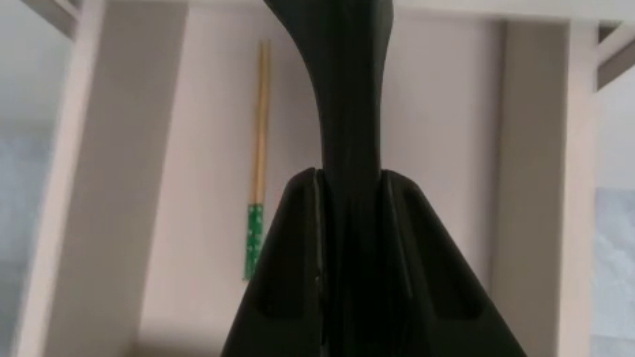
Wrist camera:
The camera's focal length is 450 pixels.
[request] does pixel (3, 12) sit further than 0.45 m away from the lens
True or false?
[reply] False.
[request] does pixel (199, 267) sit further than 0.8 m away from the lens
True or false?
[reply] False.
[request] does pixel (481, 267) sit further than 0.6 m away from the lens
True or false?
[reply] False.
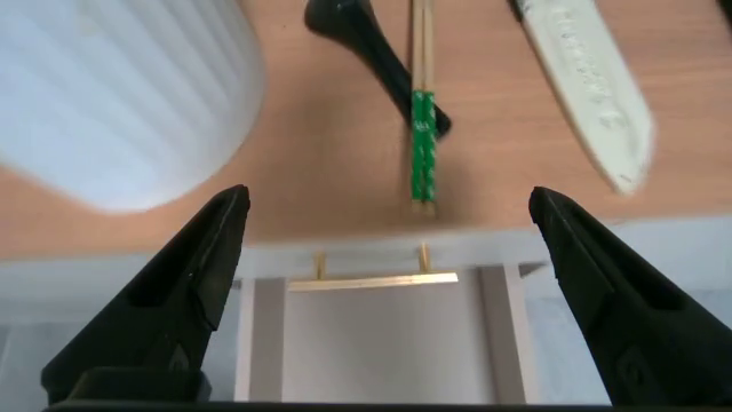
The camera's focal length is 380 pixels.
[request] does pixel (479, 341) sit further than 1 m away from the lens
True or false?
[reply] False.
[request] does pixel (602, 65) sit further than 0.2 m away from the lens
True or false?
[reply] True.
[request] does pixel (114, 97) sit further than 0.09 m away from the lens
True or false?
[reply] True.
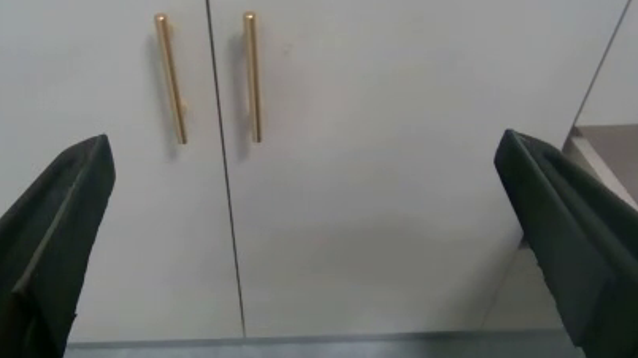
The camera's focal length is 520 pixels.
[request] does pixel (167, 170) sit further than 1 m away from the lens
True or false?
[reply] False.
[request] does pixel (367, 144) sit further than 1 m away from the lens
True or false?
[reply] False.
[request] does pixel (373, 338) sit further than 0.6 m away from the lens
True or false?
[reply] True.
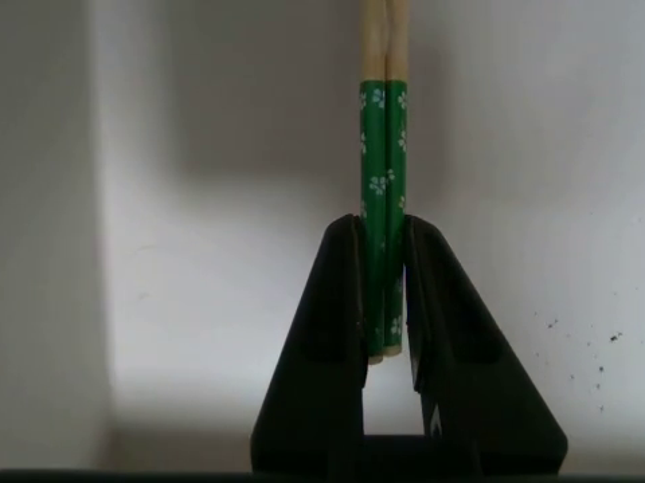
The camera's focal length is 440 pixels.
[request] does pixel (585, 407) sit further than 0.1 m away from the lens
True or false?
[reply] True.
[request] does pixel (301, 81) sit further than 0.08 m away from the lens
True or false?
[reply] True.
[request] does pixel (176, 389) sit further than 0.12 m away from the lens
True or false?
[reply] True.
